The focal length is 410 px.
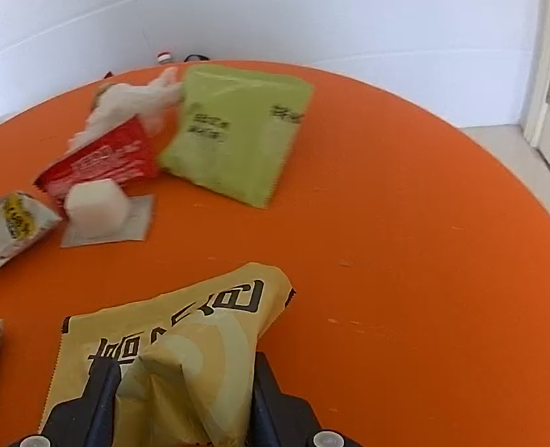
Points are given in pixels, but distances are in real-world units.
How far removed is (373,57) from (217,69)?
94.6cm

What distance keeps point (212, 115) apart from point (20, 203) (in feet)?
0.369

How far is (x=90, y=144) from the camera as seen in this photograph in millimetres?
193

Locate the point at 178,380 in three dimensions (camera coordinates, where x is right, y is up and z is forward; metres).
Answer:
(-0.023, -0.039, 0.095)

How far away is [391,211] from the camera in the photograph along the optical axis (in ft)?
0.563

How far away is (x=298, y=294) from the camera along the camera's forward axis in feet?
0.497

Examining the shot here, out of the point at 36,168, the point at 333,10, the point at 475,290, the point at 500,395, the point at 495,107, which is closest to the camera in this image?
the point at 500,395

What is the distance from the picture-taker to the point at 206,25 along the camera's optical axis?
35.93 inches

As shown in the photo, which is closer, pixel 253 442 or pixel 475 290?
pixel 253 442

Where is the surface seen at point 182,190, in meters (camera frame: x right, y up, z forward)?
(-0.044, 0.016, 0.194)

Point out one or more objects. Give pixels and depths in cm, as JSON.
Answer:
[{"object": "yellow packet", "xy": [178, 354], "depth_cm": 9.6}, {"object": "orange bench", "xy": [448, 354], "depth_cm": 12.8}]

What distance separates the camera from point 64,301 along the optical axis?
160 millimetres

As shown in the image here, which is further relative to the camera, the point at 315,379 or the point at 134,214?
the point at 134,214

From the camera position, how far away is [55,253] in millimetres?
178

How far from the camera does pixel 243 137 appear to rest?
0.621 ft

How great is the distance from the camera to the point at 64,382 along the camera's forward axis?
11.2 cm

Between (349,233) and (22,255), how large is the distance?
161 mm

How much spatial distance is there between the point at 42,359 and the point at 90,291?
0.037 meters
